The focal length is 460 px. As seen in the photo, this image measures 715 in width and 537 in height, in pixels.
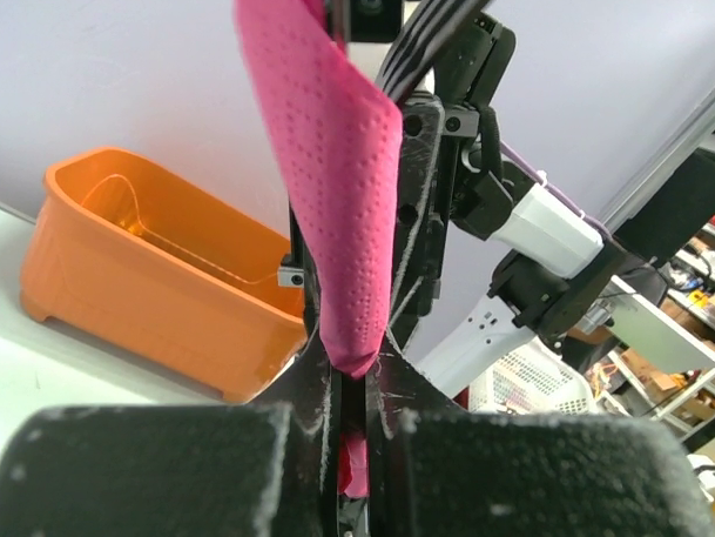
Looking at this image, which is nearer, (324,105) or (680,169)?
(324,105)

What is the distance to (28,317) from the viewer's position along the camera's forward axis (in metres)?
0.548

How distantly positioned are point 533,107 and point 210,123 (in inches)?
20.28

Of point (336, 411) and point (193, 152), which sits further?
point (193, 152)

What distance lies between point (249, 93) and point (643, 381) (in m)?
4.385

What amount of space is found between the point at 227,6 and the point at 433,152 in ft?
1.964

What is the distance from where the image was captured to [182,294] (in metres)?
0.532

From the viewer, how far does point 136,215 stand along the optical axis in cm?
74.9

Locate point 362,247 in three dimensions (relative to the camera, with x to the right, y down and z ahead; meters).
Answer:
(0.001, -0.004, 0.083)

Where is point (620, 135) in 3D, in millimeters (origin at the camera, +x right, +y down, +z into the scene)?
(448, -226, 773)

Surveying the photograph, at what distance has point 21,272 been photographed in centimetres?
54.1

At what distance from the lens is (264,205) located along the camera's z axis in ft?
2.552

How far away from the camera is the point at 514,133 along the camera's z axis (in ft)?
2.481

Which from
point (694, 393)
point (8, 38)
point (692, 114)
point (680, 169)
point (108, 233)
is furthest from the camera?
point (694, 393)

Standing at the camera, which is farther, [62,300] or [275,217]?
[275,217]

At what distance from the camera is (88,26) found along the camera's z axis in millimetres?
637

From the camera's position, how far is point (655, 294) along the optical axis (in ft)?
3.097

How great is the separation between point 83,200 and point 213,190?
7.38 inches

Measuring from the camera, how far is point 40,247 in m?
0.517

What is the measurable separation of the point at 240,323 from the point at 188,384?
137 millimetres

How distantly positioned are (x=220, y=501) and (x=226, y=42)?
0.739 metres

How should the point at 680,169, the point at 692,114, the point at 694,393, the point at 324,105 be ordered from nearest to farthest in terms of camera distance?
the point at 324,105, the point at 692,114, the point at 680,169, the point at 694,393

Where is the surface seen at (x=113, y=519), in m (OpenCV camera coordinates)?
(-0.016, 0.016, 0.030)
